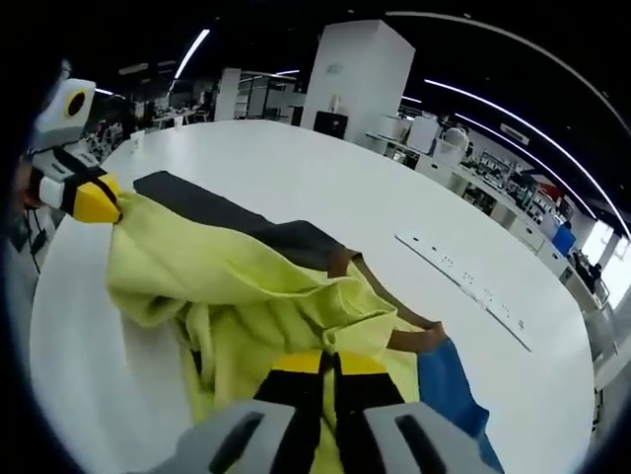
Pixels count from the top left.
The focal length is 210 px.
Out of the worktop @ (325, 188) and the yellow garment @ (246, 296), the one further from the camera is the worktop.
Out of the surface at (193, 200) and the surface at (248, 390), the one further from the camera is the surface at (193, 200).
Out of the surface at (472, 121) and the surface at (265, 227), the one further from the camera is the surface at (472, 121).
Out of the surface at (402, 127) and the surface at (413, 358), the one further from the camera is the surface at (402, 127).
The surface at (474, 362) lies at roughly 15 centimetres from the camera.
